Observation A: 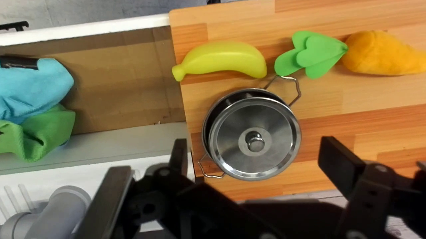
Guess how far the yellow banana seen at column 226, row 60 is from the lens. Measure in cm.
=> 24.1 cm
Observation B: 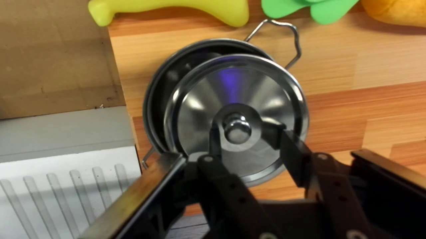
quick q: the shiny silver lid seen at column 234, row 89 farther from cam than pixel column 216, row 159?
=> yes
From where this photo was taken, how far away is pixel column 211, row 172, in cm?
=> 10.4 cm
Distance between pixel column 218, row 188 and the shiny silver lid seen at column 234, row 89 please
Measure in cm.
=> 8.2 cm
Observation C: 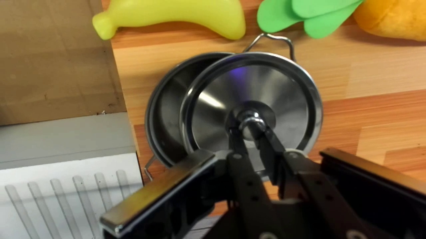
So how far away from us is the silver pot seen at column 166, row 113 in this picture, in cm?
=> 17.4 cm
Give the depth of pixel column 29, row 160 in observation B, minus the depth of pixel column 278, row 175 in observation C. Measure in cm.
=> 7.8 cm
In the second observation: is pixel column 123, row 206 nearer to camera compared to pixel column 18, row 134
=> yes
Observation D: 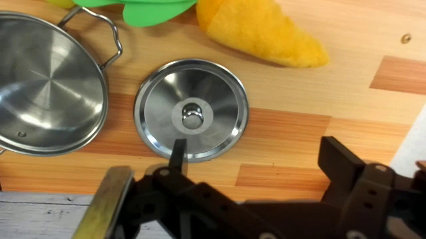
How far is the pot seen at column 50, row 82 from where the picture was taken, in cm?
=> 18.3 cm
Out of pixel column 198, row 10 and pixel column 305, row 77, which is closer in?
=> pixel column 198, row 10
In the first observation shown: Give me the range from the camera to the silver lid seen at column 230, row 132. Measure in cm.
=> 26.3 cm
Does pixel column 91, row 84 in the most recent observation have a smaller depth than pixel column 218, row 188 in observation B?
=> no
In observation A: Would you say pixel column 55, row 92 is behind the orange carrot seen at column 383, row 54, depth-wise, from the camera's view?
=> yes
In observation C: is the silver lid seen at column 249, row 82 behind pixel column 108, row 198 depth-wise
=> no
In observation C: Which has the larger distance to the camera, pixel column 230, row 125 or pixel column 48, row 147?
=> pixel column 48, row 147
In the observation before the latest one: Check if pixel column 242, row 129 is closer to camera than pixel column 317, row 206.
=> no
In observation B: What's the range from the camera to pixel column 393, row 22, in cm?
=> 16.6 cm
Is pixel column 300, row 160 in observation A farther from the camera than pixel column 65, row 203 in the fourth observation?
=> yes
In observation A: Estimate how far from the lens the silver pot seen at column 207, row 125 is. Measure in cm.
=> 26.6 cm
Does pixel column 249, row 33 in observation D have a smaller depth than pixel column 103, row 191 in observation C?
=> yes
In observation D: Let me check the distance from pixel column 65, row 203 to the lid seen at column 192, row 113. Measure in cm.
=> 16.1 cm
